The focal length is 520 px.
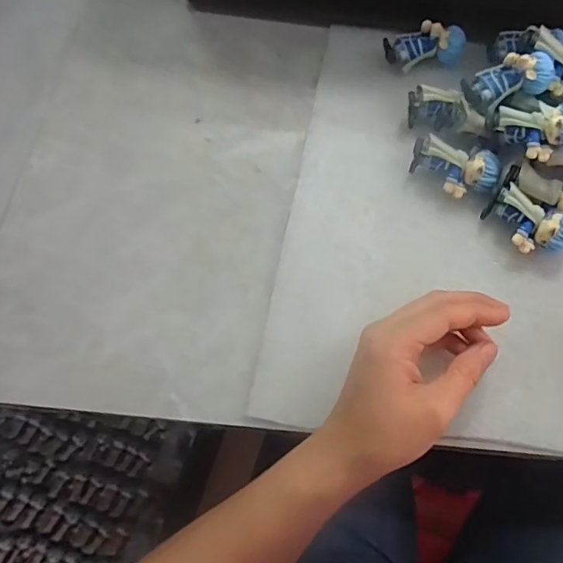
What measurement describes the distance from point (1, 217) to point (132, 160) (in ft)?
0.304

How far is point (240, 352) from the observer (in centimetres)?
34.6

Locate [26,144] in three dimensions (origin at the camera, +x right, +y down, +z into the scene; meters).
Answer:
(-0.175, -0.102, 0.428)

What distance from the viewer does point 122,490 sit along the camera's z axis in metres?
1.043

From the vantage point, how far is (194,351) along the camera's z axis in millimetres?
355

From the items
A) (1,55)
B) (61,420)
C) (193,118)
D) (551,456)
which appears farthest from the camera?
(61,420)

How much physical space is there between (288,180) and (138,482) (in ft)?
2.713

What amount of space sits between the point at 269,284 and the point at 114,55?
0.242m

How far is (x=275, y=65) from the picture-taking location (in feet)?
1.379

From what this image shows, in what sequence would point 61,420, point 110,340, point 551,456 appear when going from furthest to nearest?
point 61,420 > point 110,340 > point 551,456

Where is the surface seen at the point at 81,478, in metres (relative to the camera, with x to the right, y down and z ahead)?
(-0.333, 0.349, 1.069)

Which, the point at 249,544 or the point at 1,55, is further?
the point at 1,55

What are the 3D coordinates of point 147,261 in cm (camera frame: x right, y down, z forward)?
(-8.4, -1.5, 38.8)

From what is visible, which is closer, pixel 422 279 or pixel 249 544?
pixel 249 544

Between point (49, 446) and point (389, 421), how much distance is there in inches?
38.56

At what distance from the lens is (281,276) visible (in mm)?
352

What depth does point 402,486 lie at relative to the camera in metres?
0.488

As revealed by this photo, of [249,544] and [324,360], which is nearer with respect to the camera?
[249,544]

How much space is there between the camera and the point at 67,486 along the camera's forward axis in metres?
1.069

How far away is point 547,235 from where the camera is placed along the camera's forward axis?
1.016 feet

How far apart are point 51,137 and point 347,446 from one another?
31.7cm

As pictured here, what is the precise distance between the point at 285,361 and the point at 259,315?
3.5 cm

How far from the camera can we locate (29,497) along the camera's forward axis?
42.47 inches
